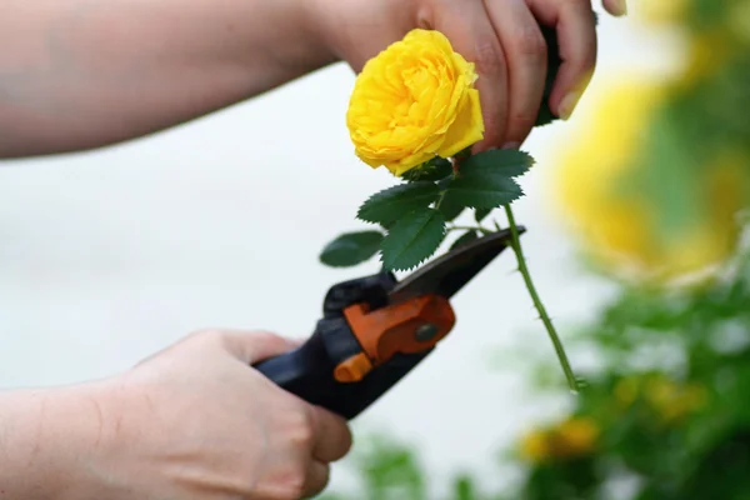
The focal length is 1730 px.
Which one is closer up, the pruning shears at column 379, row 329 or the rose stem at column 539, row 303?
The rose stem
